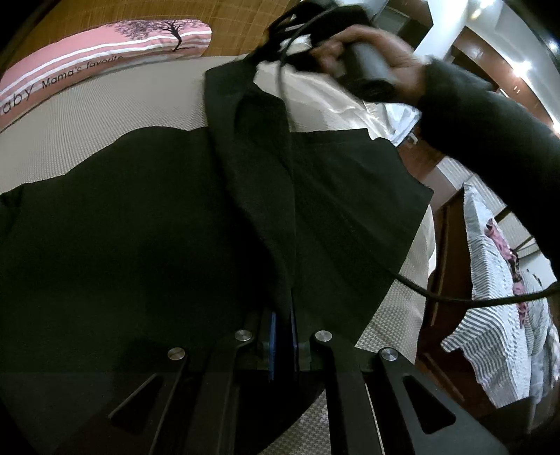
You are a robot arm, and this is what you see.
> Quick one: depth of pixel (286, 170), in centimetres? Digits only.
17.9
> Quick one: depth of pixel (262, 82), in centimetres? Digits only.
34.7
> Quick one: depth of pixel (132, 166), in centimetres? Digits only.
12.4
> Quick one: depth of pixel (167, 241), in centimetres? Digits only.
11.6
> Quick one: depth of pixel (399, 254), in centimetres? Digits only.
18.7
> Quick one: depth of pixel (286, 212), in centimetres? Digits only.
15.5
